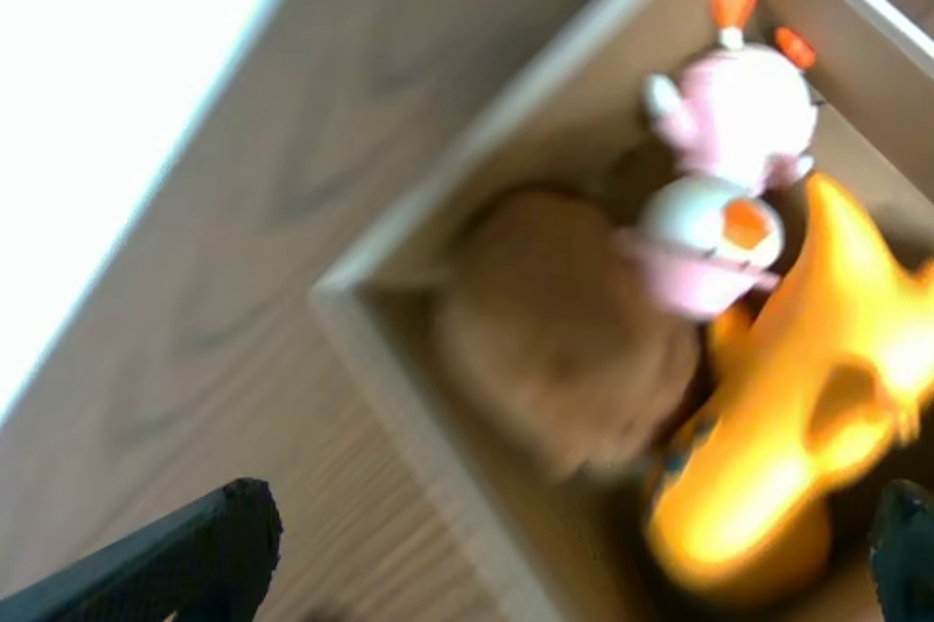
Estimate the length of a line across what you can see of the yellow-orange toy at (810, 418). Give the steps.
Real size ~ 6.3 cm
Opposite edges: (712, 353), (875, 462)
Size in pixels = sqrt((875 - 712)**2 + (462 - 353)**2) = 196 px
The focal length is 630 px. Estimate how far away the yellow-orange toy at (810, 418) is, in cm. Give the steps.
Depth = focal length * real size / size in pixels = 630 * 6.3 / 196 = 20.2 cm
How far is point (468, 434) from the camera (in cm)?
22.1
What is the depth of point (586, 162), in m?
0.259
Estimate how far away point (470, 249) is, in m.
0.235
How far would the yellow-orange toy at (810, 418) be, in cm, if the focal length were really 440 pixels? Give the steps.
Depth = focal length * real size / size in pixels = 440 * 6.3 / 196 = 14.1 cm
